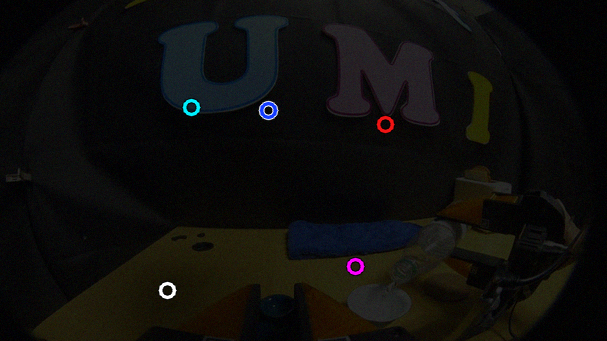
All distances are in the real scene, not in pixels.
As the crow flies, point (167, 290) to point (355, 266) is 329 mm.
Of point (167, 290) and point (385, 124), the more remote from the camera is point (385, 124).
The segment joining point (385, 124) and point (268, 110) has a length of 276 mm.
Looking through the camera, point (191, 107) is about 386 mm away.
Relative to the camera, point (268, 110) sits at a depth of 427 mm.
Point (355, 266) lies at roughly 346 mm from the camera.
